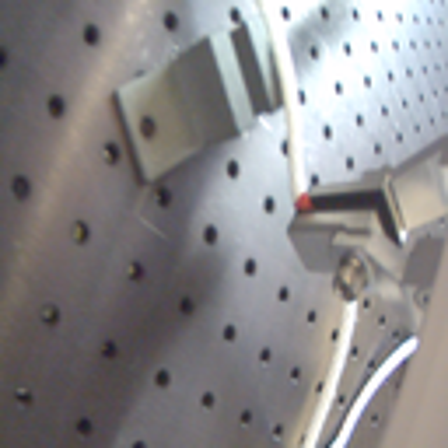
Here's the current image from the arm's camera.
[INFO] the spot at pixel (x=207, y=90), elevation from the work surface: 18 millimetres
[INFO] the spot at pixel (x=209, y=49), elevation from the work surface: 25 millimetres
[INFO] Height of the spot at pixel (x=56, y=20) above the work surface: 0 millimetres
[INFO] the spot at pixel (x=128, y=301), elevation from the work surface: 0 millimetres
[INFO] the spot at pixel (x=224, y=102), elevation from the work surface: 25 millimetres
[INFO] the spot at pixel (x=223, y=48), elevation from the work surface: 28 millimetres
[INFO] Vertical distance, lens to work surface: 128 millimetres
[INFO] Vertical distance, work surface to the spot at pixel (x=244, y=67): 17 millimetres
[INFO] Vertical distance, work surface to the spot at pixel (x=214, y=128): 15 millimetres
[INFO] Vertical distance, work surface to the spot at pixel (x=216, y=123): 17 millimetres
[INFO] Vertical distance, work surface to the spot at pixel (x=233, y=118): 27 millimetres
